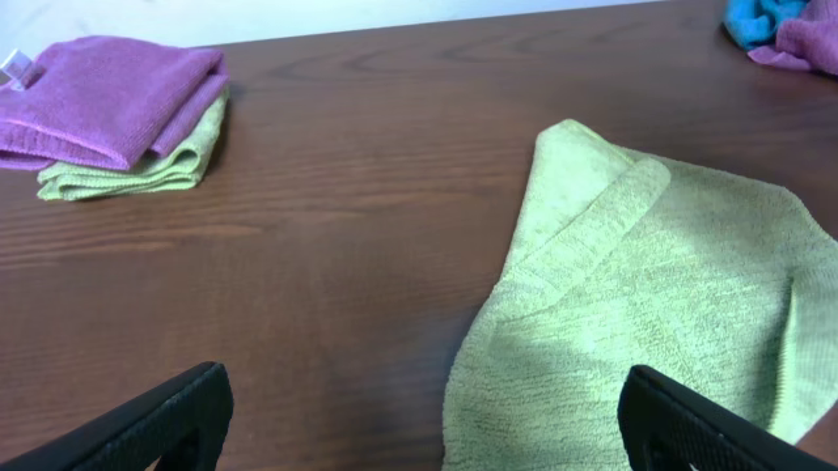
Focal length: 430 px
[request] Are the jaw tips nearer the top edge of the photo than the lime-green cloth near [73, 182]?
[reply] no
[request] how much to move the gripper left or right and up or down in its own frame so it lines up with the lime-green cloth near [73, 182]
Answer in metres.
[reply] 0.260 metres left, then 0.030 metres down
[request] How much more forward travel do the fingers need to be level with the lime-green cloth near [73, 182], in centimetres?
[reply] 22.8 centimetres
